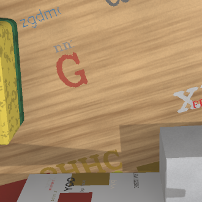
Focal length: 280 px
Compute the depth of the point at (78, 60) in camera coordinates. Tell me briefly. The depth is 15.3 centimetres.
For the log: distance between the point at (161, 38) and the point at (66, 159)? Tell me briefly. Around 9.6 centimetres, point to point.
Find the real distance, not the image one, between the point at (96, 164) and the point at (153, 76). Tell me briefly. My estimate is 7.0 centimetres.
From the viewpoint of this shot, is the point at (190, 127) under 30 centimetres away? yes
